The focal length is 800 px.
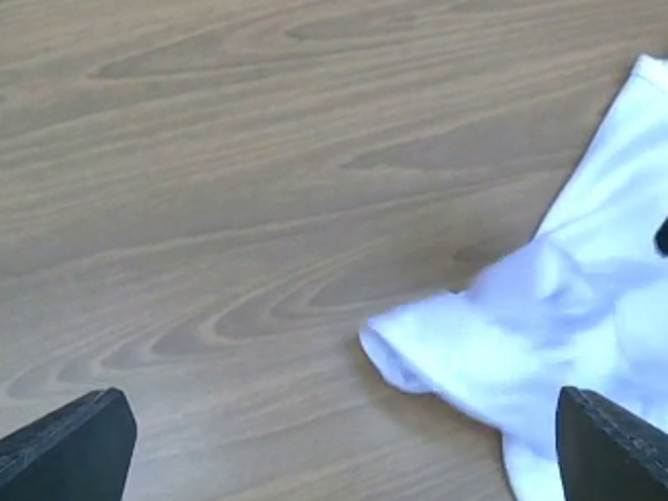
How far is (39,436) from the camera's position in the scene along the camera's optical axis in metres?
0.117

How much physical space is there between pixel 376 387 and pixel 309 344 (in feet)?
0.152

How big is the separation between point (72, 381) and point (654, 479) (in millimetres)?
380

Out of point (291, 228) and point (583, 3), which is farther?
point (583, 3)

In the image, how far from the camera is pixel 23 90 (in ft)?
1.549

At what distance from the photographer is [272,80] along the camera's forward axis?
505 millimetres

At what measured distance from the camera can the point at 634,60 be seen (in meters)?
0.567

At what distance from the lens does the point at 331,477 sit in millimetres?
439

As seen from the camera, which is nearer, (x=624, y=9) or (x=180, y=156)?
(x=180, y=156)

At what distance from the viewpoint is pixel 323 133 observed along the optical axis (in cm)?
50.2

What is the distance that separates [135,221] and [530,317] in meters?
0.242

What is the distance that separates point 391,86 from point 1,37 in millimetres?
233

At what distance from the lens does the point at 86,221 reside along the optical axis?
45.6 centimetres

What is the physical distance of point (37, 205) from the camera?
0.454m

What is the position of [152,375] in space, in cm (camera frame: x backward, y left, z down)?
(-43.8, 9.9, 6.8)

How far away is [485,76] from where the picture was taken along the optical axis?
0.538 m

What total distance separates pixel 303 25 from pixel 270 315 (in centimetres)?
19.1

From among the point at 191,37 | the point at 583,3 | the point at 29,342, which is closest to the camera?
the point at 29,342

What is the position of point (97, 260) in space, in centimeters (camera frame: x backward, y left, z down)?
(-45.1, 13.1, 0.6)

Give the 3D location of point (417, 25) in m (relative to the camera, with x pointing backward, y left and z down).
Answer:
(-0.539, -0.056, -0.148)

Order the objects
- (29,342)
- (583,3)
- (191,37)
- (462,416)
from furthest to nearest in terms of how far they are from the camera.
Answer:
(583,3), (191,37), (462,416), (29,342)

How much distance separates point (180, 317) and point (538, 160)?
25.2cm

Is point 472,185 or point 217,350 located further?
point 472,185
